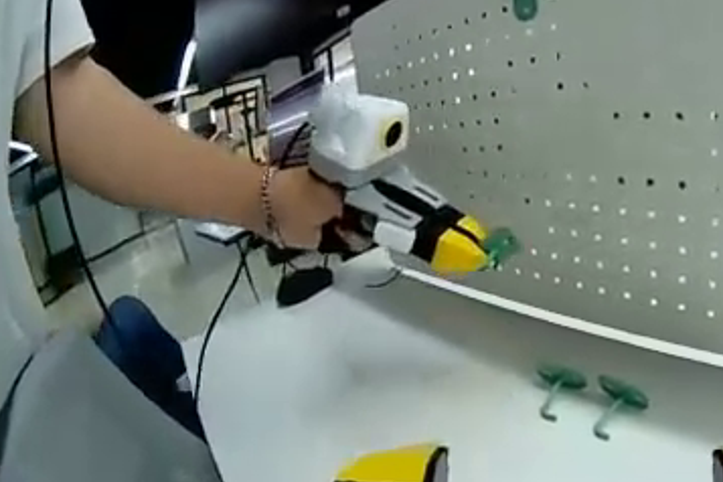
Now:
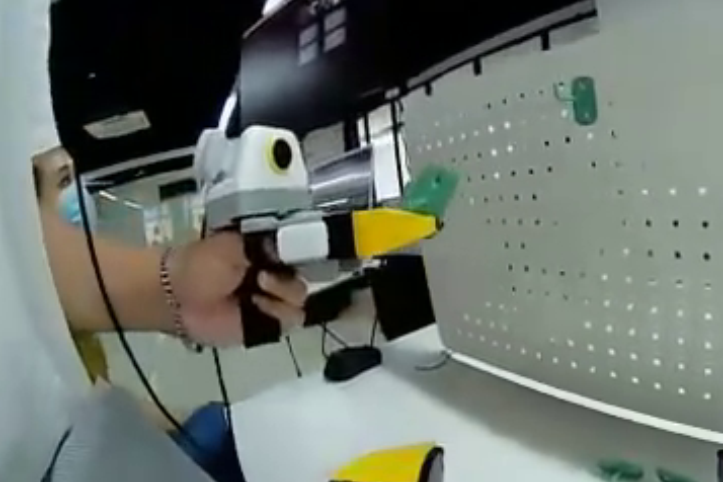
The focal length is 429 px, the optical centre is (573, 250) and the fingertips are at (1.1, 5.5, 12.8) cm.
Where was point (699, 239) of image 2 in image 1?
[651, 159]
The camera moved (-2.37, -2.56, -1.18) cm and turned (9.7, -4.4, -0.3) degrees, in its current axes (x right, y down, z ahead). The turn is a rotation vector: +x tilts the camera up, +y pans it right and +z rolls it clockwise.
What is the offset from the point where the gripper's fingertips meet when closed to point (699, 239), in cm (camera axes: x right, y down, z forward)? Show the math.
Match in image 1: (651, 159)
Lens distortion: too large to triangulate
Estimated depth ≈ 33.0 cm
Right of the camera ≈ 10.0 cm
Down from the camera ≈ -0.8 cm
Offset = (right, down, depth) − fingertips = (10.0, -0.8, 33.0) − (1.1, 5.5, 12.8) = (8.9, -6.3, 20.2) cm
If I closed now, would that point be between the fingertips? no
